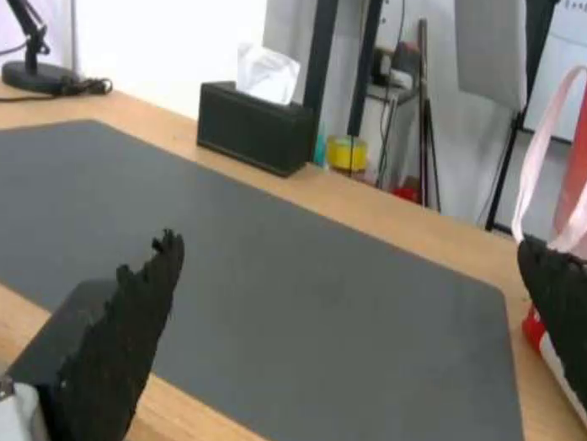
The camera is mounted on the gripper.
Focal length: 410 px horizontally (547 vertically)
So how far away from us is the spot at pixel (180, 2) in this picture (cm)?
98.1 cm
So how far away from us is the spot at pixel (184, 1) in this picture (cm)?
97.6 cm
So how far away from us is the spot at pixel (393, 6) in this picture (cm)?
295.1 cm
So how far away from us is the spot at pixel (573, 295) in this picture (cm)?
9.4 cm
